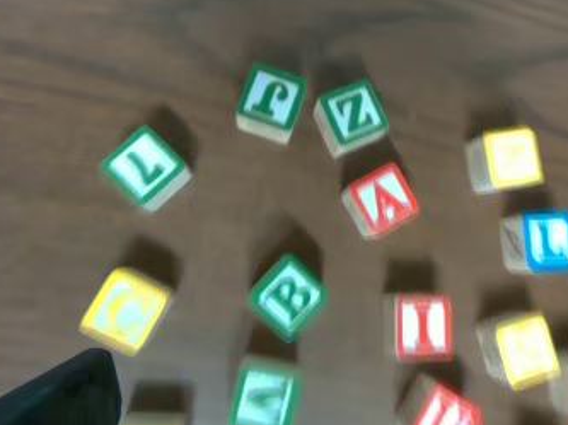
Operator: Gust hitting the cube at <504, 154> on its outward-facing side: would it move right or left in the photo?
A) left
B) right
Robot: A) left
Operator: Is a rightward sweep from the image centre the one that risks meeting the cube at <504, 154>?
A) yes
B) no
Robot: A) yes
Operator: If the picture were flipped upside down, would the cube at <504, 154> be below the blue-lettered block at <538, 231>?
A) no
B) yes
Robot: B) yes
Operator: Pushing the blue-lettered block at <538, 231> from its left side in the image, would it travel toward the middle or the edge of the photo?
A) the edge
B) the middle
Robot: A) the edge
